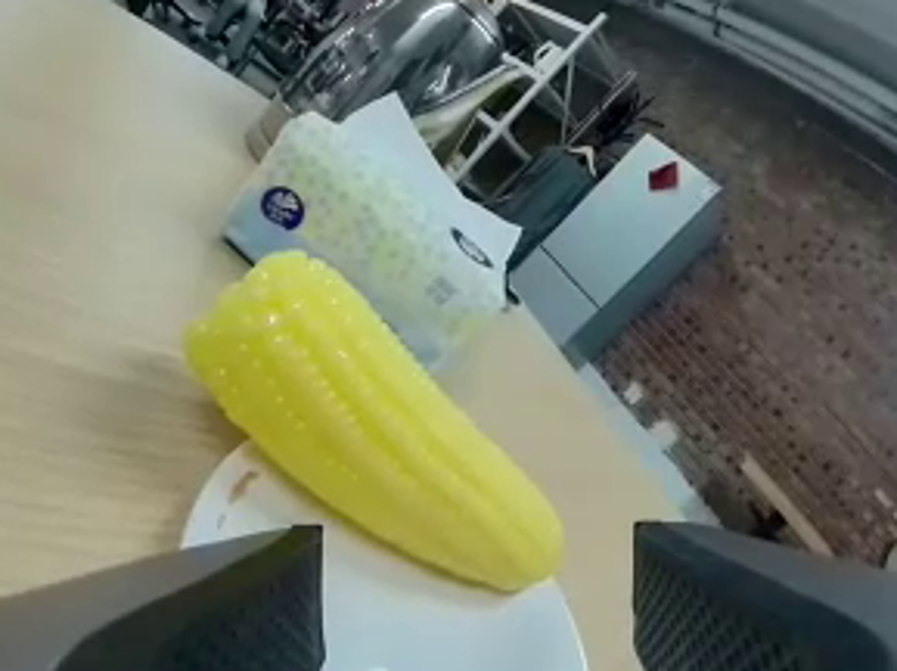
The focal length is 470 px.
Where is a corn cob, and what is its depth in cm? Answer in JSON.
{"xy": [367, 417], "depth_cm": 11.8}
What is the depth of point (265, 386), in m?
0.111
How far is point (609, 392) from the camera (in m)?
2.703
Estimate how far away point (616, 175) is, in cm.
233.5
